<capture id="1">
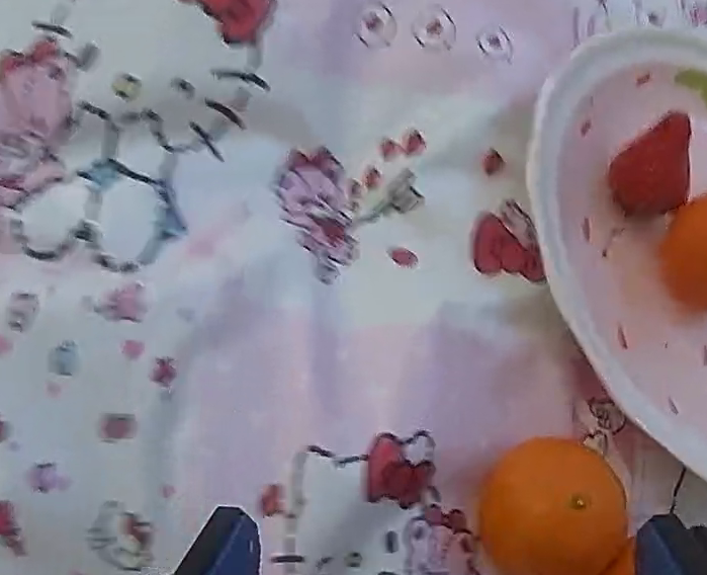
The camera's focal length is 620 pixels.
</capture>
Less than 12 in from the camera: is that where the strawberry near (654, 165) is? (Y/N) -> Y
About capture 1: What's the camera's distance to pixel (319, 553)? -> I'd say 6.1 in.
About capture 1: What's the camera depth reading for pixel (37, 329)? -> Its depth is about 6.0 in.
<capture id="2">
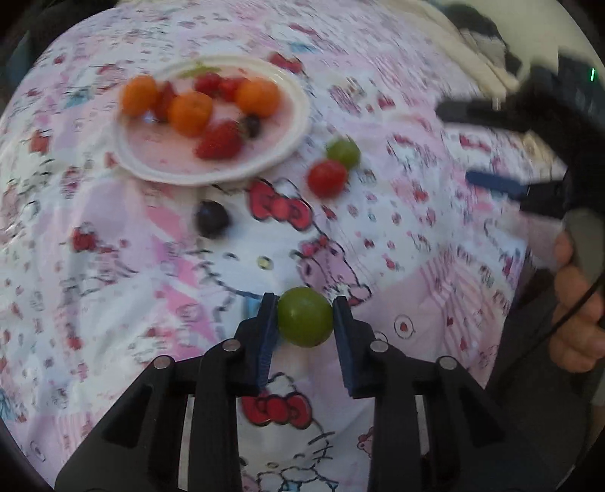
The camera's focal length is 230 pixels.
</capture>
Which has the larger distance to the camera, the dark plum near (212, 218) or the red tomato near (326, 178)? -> The more distant is the red tomato.
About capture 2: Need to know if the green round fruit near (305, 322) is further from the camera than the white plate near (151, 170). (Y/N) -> N
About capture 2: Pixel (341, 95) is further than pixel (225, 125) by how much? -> The gap is 3.1 in.
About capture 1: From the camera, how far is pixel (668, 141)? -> It's roughly 7.9 in from the lens.
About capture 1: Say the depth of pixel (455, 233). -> Looks like 8.0 in.
